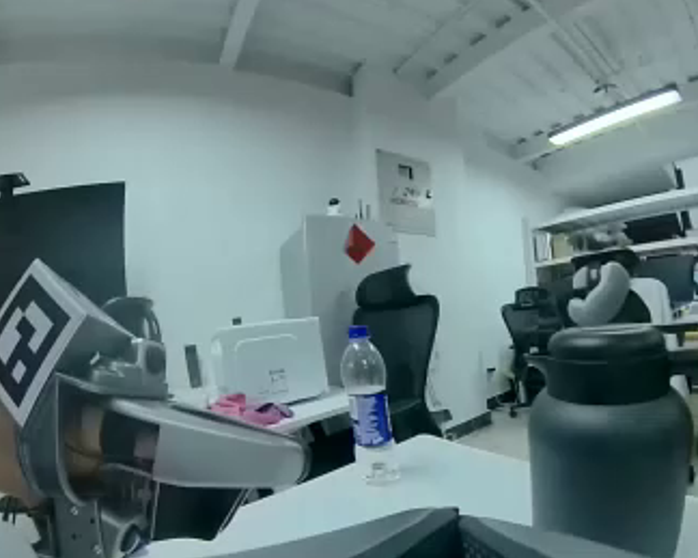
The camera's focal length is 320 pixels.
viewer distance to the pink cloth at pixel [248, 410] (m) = 0.842
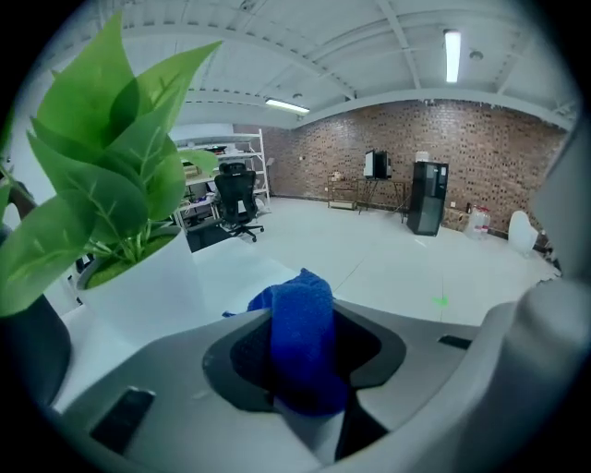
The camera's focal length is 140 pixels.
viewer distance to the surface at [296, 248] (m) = 1.753
